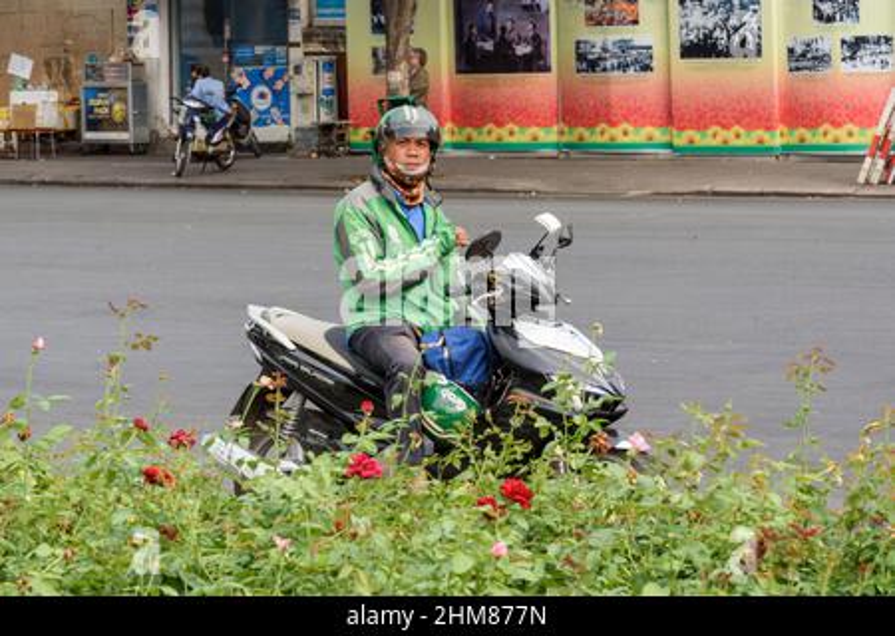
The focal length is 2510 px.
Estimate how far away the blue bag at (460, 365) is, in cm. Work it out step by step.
Edge pixels: (474, 327), (474, 395)
Physical size ~ 24.0 cm
Apparent size = 395 - 327 = 68 px
Depth = focal length * physical size / apparent size = 2510 * 24.0 / 68 = 885.9 cm
